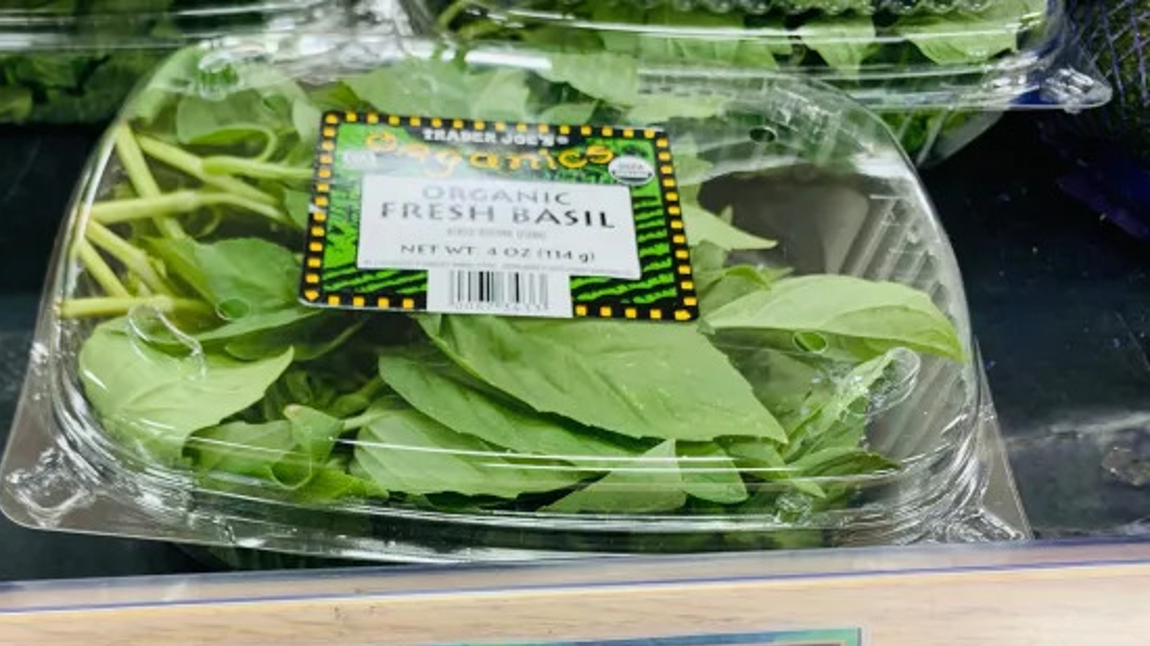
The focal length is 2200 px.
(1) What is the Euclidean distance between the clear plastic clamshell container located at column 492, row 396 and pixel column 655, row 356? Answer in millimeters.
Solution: The distance is about 34 mm.
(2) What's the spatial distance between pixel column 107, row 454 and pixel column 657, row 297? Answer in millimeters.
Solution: Best guess: 117 mm.
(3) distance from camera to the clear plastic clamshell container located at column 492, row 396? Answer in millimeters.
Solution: About 440 mm from the camera.
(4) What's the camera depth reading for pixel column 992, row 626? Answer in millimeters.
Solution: About 385 mm from the camera.
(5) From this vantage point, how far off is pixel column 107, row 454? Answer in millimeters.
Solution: Its depth is about 445 mm.
